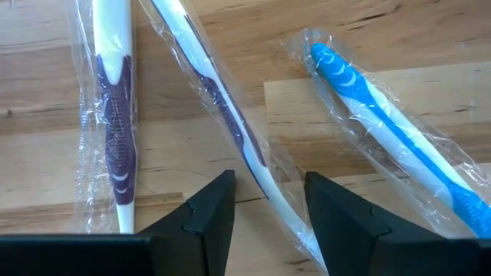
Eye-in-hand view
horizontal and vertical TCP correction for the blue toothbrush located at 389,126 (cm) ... 4.6 right / 2.7 up
